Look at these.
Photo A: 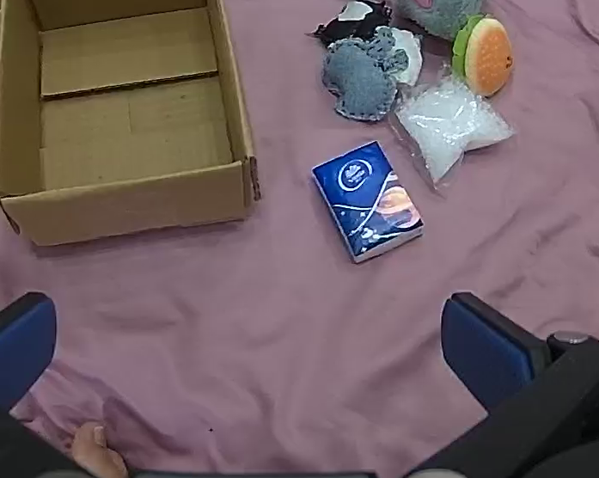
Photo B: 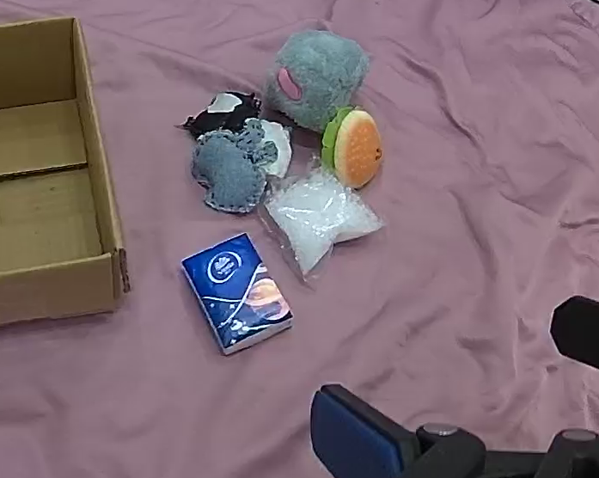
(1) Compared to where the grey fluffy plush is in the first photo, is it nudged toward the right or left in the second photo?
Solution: Left
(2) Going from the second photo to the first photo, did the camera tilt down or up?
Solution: Down
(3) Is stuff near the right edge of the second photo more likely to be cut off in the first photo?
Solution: Yes
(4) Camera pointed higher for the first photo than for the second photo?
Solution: No
